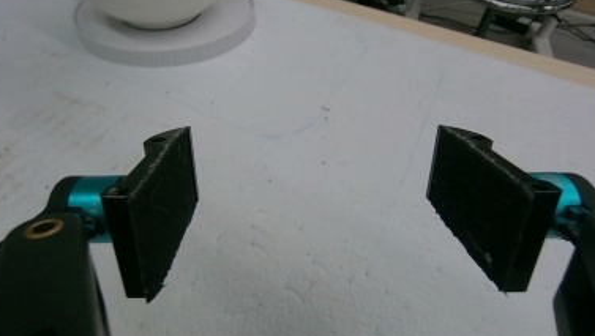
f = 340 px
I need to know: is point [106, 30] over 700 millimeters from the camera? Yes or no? no
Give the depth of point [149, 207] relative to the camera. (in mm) 80 millimeters
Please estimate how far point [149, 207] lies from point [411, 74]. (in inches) 10.5 inches
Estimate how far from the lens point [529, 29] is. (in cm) 166.8 centimeters
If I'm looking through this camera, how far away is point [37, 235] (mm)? 66 millimeters
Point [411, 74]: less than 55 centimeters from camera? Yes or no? yes
